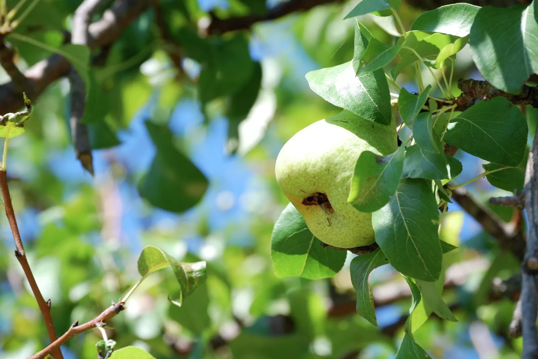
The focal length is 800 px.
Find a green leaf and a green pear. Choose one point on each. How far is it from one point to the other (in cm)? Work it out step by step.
Green leaf: at (410, 230), depth: about 37.9 cm
Green pear: at (332, 175), depth: about 41.0 cm
Gap in the image plane: about 4.3 cm
Depth gap = 41.0 - 37.9 = 3.1 cm
Total distance = sqrt(gap in the image plane^2 + depth gap^2) = sqrt(4.3^2 + 3.1^2) = 5.3 cm
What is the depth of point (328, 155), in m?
0.410
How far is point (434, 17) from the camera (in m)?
0.402
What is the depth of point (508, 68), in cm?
37.0
